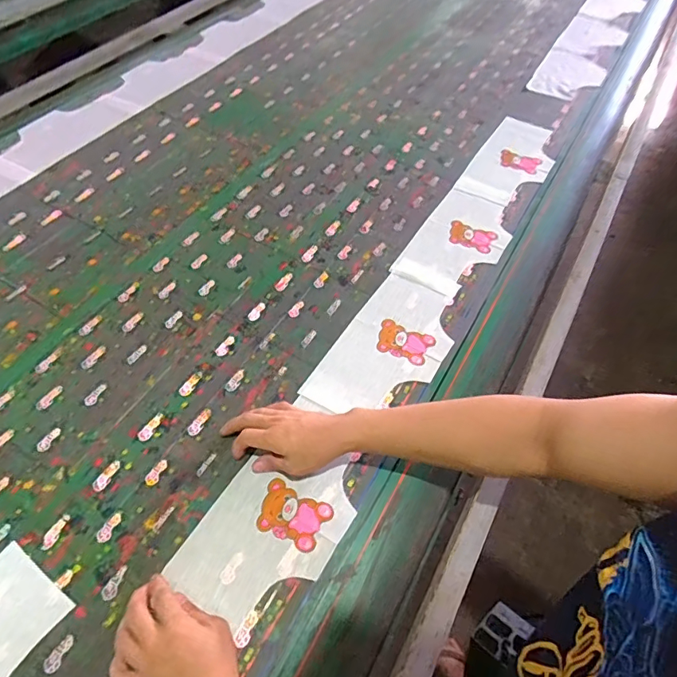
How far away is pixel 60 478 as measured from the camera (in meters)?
0.597

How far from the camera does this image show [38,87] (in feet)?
3.701

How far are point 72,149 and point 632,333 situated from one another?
1.914 meters

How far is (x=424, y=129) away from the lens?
101.9cm

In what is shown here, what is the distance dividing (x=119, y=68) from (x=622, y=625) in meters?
1.389

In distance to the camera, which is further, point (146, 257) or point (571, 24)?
point (571, 24)

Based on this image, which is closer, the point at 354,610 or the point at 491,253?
the point at 354,610

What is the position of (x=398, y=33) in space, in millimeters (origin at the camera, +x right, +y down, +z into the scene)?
(166, -830, 1245)

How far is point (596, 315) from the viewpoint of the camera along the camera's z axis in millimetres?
1790

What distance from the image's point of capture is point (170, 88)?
1.118 m

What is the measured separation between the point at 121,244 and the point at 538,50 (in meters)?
1.155

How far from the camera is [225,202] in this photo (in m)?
0.886

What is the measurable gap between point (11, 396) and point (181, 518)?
31.5cm

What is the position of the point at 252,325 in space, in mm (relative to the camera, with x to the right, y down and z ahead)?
(-131, -20, 728)

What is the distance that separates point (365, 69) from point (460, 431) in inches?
40.34

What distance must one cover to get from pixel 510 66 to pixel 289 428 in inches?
43.80

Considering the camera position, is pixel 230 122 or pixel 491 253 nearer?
pixel 491 253

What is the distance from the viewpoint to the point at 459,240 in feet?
2.707

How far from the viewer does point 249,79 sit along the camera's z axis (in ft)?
3.724

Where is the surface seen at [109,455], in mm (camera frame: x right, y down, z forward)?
(-292, 151, 612)

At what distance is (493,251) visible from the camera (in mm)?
797

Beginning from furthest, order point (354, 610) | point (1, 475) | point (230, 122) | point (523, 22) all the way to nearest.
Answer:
point (523, 22) → point (230, 122) → point (1, 475) → point (354, 610)

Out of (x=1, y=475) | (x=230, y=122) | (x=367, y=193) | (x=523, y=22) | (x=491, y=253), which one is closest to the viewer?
(x=1, y=475)
